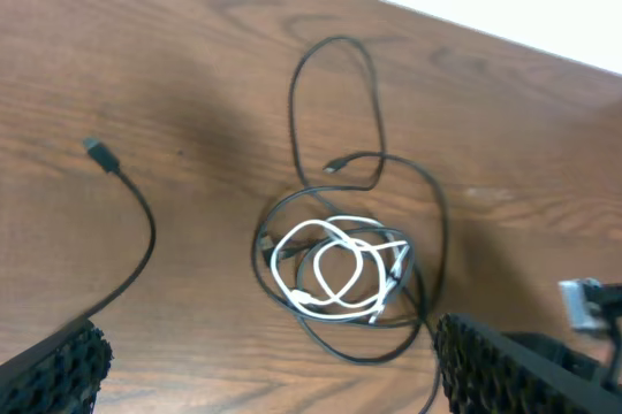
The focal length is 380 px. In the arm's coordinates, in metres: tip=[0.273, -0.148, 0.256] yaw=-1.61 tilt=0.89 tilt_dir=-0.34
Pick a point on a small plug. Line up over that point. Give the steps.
Small plug: pixel (99, 153)
Spot straight below the gripper: (162, 349)
Gap right in the picture ≈ -0.079 m
Gap up in the picture ≈ 0.172 m
Picture right, in the arm's axes = (cos(yaw), sin(yaw)) = (cos(-1.61), sin(-1.61)) = (-0.039, -0.999)
Picture up, in the arm's axes = (-sin(yaw), cos(yaw)) = (0.999, -0.039)
Move = gap right × picture right + gap up × picture up = -0.079 × (-0.039, -0.999) + 0.172 × (0.999, -0.039) = (0.175, 0.072) m
New position = tip + move = (0.273, -0.148) + (0.175, 0.072) = (0.448, -0.076) m
Length of the move = √(0.175² + 0.072²) = 0.189 m
Lined up before moving (within 0.02 m)? 0.189 ≥ 0.02, so no
